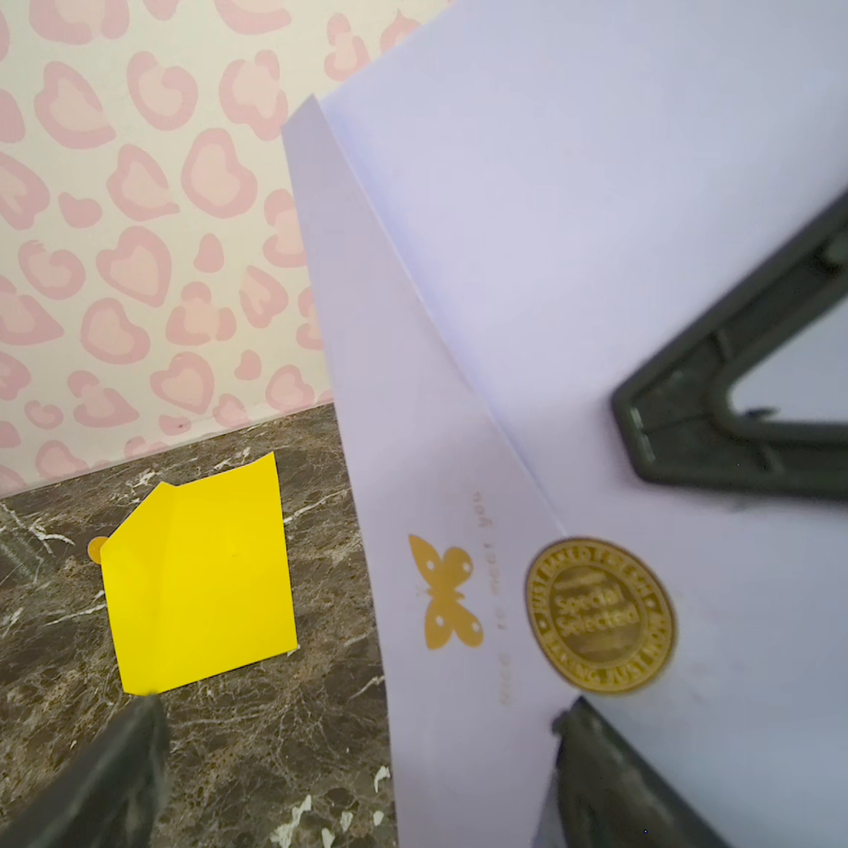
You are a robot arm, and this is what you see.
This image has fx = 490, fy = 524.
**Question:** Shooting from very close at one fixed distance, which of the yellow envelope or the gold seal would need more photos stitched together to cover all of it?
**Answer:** the yellow envelope

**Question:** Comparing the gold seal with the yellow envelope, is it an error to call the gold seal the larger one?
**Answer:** yes

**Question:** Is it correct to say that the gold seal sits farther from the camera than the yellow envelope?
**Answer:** no

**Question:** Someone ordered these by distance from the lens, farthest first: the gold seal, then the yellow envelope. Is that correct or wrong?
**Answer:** wrong

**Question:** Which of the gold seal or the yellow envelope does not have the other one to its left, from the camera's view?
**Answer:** the yellow envelope

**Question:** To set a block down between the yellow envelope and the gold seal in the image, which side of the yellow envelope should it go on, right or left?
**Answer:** right

